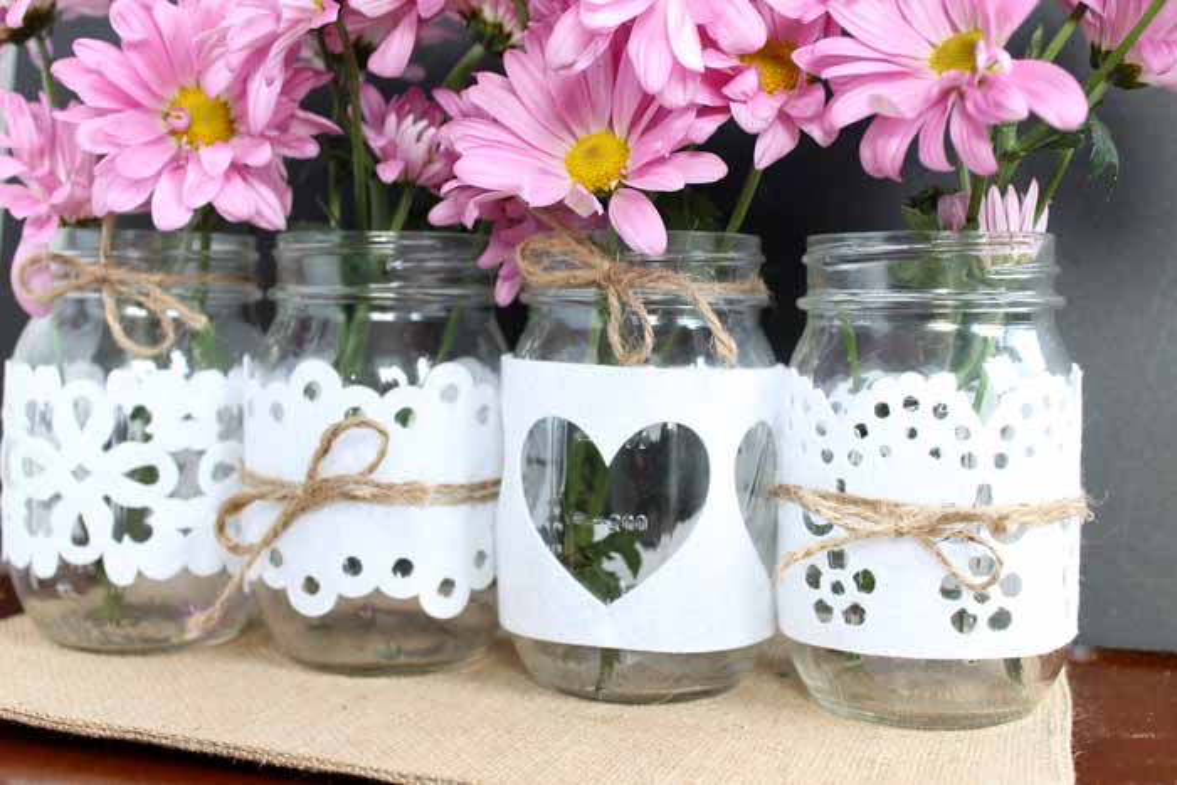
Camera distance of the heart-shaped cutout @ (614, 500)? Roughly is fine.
Somewhere near 58 cm.
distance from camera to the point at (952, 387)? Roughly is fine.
56 cm.
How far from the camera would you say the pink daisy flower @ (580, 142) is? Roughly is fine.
The pink daisy flower @ (580, 142) sits about 58 cm away.
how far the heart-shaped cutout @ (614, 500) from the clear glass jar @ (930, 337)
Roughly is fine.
Approximately 10 cm.
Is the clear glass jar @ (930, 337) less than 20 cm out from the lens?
No.
